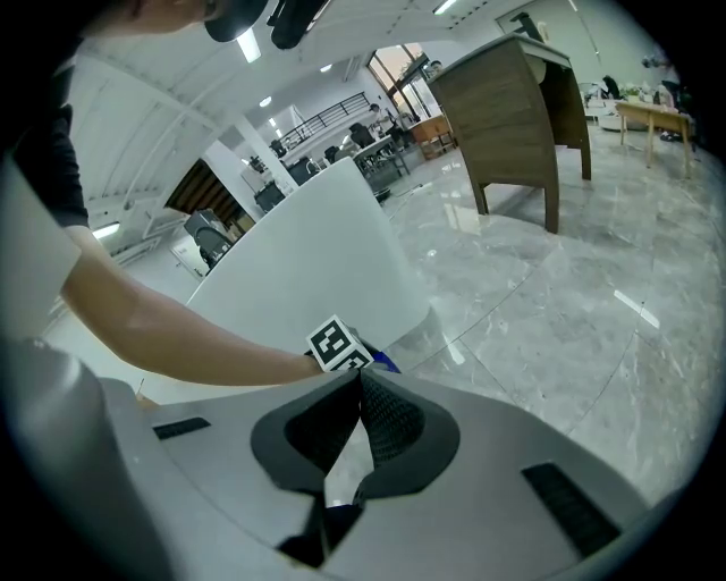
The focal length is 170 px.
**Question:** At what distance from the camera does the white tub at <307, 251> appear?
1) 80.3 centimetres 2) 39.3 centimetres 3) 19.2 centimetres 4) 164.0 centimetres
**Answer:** 2

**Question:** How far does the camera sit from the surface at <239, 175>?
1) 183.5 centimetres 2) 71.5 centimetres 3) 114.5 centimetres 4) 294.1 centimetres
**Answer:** 4

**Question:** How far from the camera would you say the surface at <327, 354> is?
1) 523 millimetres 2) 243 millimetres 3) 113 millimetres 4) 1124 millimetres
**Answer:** 2

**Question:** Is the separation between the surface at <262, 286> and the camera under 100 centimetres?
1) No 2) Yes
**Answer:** 2

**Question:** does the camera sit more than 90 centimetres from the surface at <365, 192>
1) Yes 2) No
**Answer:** 2

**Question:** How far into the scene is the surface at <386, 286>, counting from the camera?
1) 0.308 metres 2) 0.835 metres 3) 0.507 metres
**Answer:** 3

